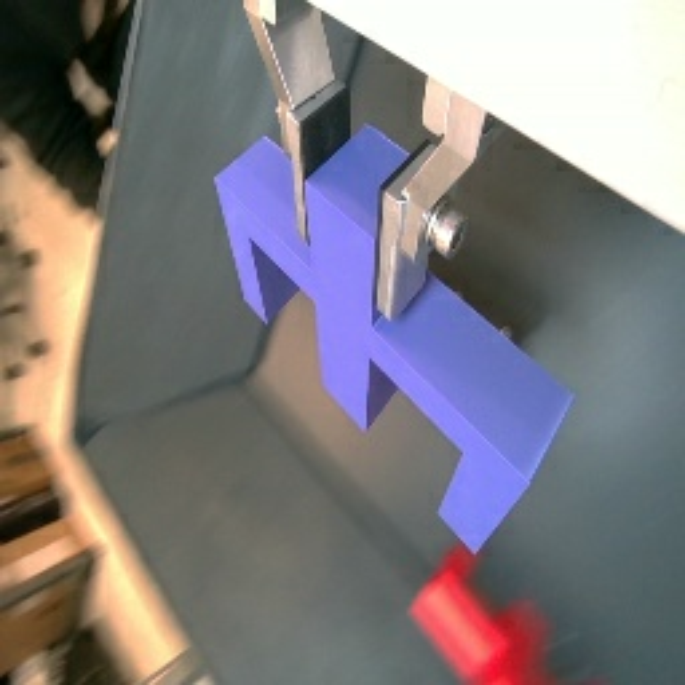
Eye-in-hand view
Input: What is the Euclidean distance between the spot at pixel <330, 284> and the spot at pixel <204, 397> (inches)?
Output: 17.5 inches
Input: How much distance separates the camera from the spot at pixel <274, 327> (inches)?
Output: 21.1 inches
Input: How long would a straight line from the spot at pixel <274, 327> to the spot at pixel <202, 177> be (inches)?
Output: 6.3 inches
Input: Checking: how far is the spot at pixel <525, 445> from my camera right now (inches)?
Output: 5.1 inches
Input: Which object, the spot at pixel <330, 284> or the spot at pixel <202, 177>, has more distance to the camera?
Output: the spot at pixel <202, 177>
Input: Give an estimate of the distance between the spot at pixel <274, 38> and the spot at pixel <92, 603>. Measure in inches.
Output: 83.6 inches
